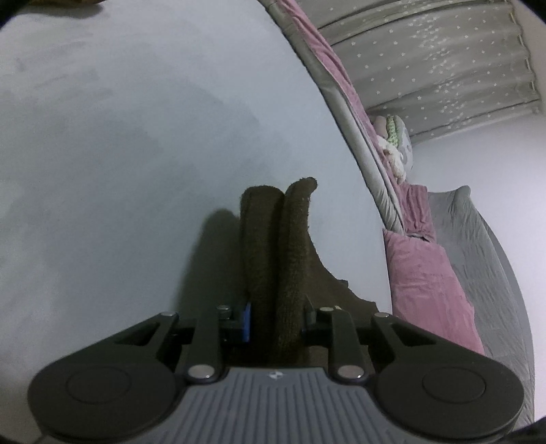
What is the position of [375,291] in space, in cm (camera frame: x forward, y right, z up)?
(68.6, 28.9, -15.8)

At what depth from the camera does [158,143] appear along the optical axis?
190mm

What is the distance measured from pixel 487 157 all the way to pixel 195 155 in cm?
248.6

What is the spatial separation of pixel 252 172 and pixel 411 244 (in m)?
0.927

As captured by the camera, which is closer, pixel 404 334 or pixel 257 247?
pixel 404 334

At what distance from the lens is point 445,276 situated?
0.853m

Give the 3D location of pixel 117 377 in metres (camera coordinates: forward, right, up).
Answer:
(0.050, -0.042, -0.037)

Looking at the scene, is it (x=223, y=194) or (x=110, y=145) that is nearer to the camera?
(x=110, y=145)

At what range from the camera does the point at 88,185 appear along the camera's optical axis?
130 millimetres

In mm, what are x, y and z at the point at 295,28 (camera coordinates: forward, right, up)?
(684, 71, 750)

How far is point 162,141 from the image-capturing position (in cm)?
19.5

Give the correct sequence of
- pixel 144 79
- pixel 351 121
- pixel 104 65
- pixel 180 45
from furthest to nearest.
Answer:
pixel 351 121
pixel 180 45
pixel 144 79
pixel 104 65

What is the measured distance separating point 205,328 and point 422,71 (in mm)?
2552

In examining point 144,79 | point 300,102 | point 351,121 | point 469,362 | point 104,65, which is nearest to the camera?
point 469,362

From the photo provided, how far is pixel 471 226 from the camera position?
1.220 metres

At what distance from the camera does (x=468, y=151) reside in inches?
69.96

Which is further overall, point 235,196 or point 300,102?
point 300,102

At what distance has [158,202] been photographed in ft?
0.590

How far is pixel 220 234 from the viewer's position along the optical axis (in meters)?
0.231

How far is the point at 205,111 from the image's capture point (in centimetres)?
25.4

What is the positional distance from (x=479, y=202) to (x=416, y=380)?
79.14 inches

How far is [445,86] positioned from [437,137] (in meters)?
0.583

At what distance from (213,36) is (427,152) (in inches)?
95.91
